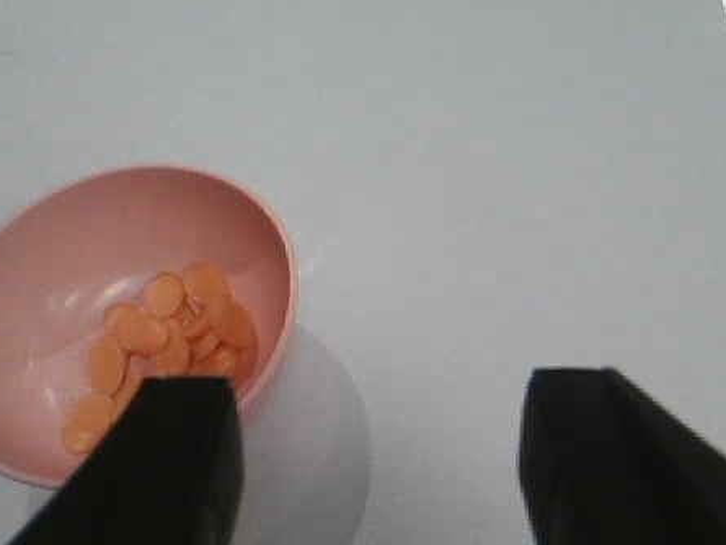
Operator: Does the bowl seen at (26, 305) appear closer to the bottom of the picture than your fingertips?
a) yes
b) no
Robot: b)
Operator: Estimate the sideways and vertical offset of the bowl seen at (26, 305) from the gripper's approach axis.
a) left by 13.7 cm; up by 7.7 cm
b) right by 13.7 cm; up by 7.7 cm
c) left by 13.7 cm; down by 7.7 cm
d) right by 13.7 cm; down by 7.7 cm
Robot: c)
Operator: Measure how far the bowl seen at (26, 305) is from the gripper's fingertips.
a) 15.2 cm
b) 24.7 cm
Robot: b)
